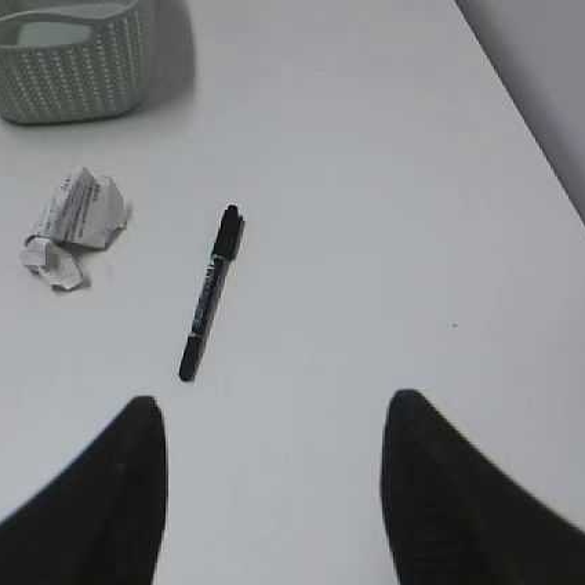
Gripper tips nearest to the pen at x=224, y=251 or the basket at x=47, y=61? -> The pen
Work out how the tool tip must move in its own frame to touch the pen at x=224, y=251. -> Left by 29 mm, then down by 75 mm, then forward by 309 mm
